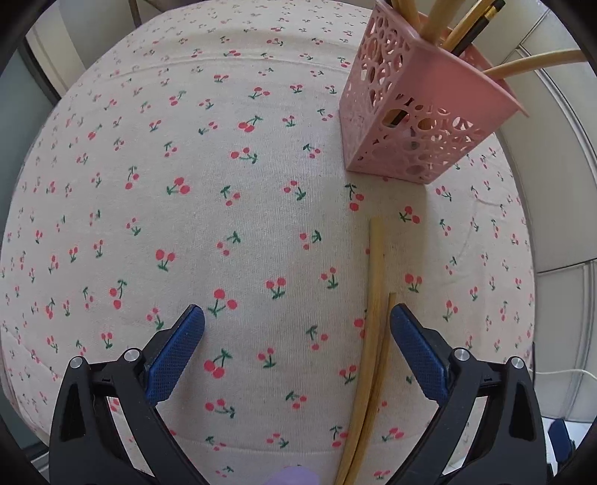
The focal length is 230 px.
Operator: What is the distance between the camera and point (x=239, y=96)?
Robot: 14.9 centimetres
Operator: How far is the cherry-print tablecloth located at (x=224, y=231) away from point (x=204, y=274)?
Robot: 2.7 centimetres
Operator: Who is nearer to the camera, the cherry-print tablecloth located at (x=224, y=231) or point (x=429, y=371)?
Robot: point (x=429, y=371)
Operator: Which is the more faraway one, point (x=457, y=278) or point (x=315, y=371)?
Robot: point (x=457, y=278)
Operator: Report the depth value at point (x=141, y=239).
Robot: 11.7 centimetres
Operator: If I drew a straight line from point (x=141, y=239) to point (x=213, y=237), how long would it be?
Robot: 4.8 centimetres
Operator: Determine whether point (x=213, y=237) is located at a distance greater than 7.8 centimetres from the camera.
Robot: yes
